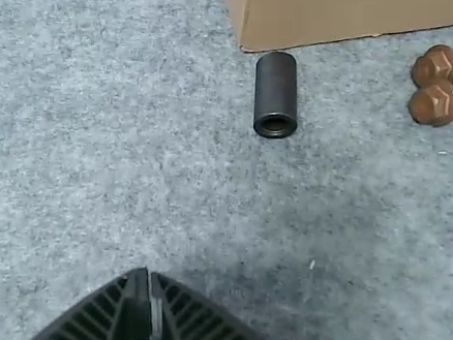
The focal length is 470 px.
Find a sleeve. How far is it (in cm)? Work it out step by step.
Pixel: (275, 94)
Endpoints: (275, 52), (275, 137)
Size in the image = 137 - 52 = 85 px
True size ≈ 3.8 cm
Distance from the camera = focal length × true size / size in the image = 470 × 3.8 / 85 = 21.0 cm
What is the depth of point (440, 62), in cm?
20.3
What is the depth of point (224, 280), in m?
0.177
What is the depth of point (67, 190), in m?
0.194
